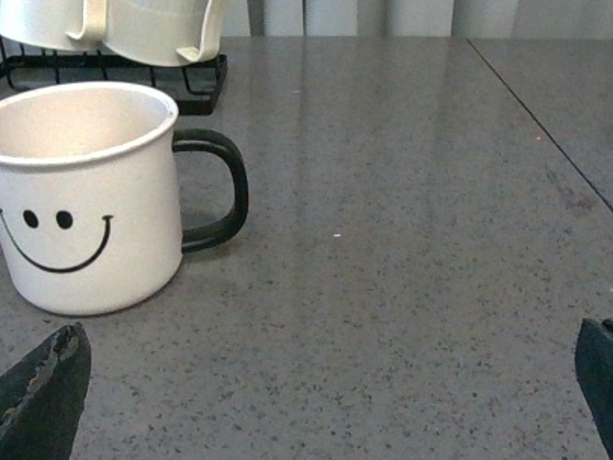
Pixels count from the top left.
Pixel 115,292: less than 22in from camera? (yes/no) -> Yes
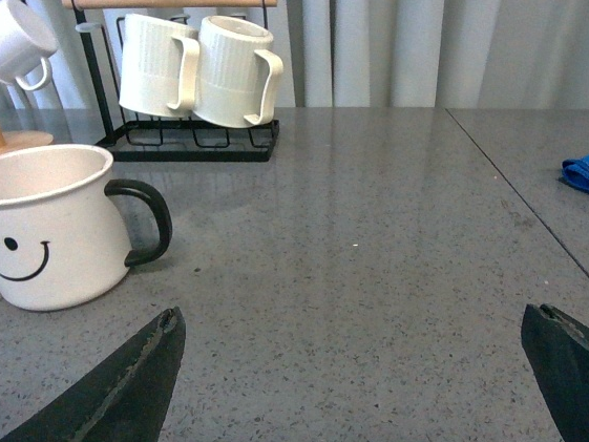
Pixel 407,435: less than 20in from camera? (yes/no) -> Yes
